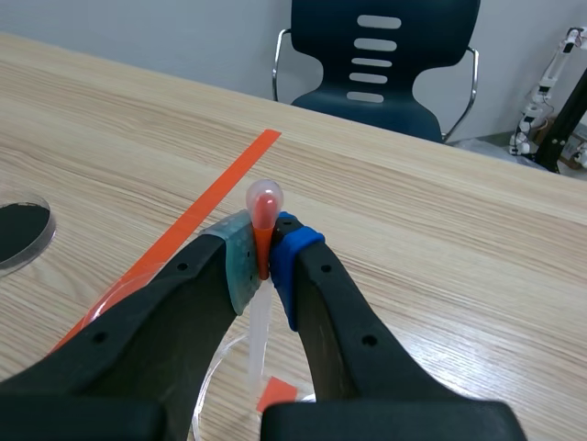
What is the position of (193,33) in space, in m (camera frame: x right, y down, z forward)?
(-0.285, -0.500, 0.963)

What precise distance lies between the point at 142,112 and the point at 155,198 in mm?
162

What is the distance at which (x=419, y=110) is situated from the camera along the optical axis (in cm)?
103.1

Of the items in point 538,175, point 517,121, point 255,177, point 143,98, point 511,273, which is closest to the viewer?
point 511,273

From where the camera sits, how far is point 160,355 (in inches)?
2.88

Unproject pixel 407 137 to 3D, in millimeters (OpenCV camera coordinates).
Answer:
(126, -94, 415)

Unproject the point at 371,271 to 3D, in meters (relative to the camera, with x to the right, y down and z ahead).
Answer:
(0.057, 0.041, 0.280)

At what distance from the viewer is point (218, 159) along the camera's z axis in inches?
14.60

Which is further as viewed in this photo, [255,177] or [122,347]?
[255,177]

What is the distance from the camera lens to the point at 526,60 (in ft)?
4.256

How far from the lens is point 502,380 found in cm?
22.5

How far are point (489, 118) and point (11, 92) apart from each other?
155.7 centimetres

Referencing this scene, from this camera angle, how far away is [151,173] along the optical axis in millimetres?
350

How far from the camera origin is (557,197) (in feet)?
1.158

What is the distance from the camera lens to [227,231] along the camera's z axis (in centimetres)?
10.5

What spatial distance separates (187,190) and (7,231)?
146 millimetres

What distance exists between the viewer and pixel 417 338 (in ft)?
0.796

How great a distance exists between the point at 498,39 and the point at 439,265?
127.2 centimetres

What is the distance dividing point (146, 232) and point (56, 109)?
0.252m

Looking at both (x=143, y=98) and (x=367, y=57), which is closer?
(x=143, y=98)

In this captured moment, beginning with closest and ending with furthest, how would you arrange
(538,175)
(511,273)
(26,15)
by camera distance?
(511,273) → (538,175) → (26,15)

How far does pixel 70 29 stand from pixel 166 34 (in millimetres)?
226

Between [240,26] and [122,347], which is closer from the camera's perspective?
[122,347]
